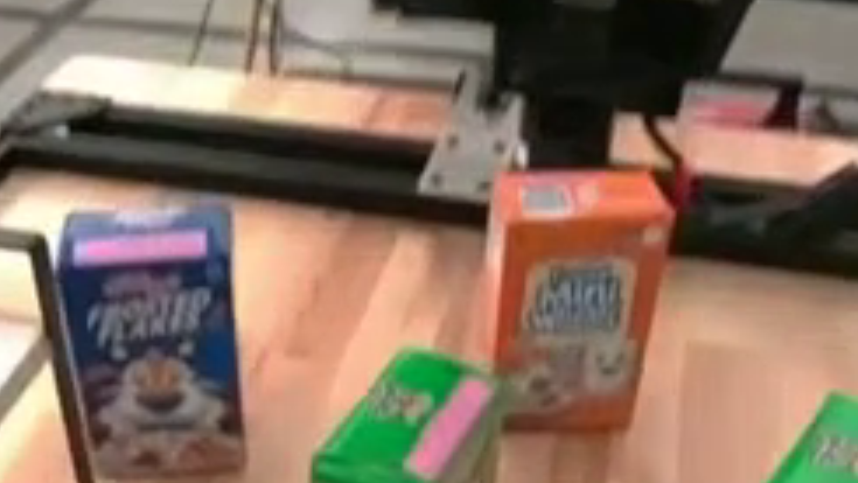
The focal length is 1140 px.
Please work out how wide the orange box at [579, 222] is. A rough figure will do.
77 mm.
At what distance from the camera does the blue box at [145, 271] appear? A rough figure will do.
468 mm.
